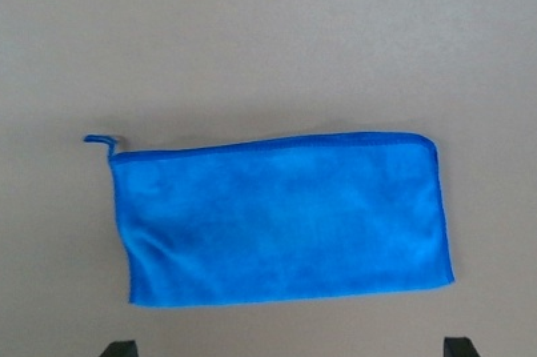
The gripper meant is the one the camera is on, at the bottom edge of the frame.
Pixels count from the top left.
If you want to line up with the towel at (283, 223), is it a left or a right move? Left!
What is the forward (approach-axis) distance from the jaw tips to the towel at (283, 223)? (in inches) 12 inches in the pointing direction.
